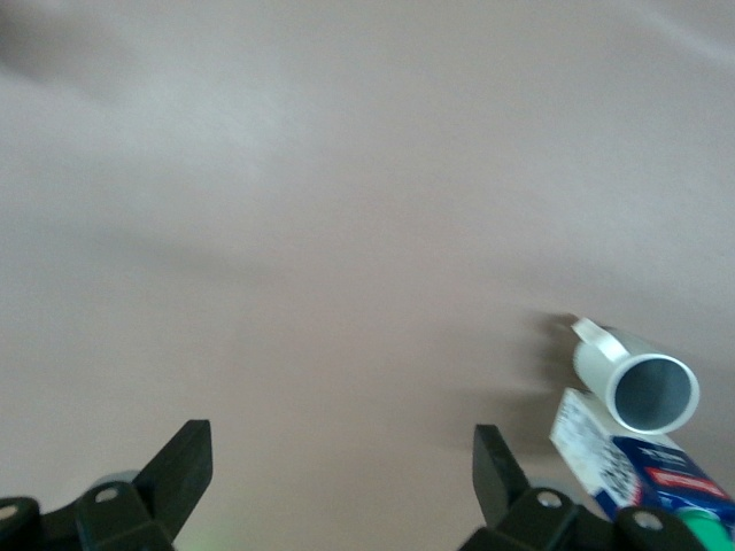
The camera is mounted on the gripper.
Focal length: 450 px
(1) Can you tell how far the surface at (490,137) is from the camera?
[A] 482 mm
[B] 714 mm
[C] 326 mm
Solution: [A]
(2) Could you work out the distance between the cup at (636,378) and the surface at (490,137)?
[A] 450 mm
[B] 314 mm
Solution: [B]
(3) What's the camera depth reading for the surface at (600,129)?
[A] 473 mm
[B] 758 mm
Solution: [A]
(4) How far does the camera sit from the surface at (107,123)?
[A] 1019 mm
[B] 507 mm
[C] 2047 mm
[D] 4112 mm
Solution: [B]
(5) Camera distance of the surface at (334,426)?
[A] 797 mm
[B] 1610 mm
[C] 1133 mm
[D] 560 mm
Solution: [D]
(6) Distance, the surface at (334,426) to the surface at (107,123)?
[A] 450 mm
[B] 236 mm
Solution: [A]
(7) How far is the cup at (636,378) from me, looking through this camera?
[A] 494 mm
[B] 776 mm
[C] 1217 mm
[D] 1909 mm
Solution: [A]
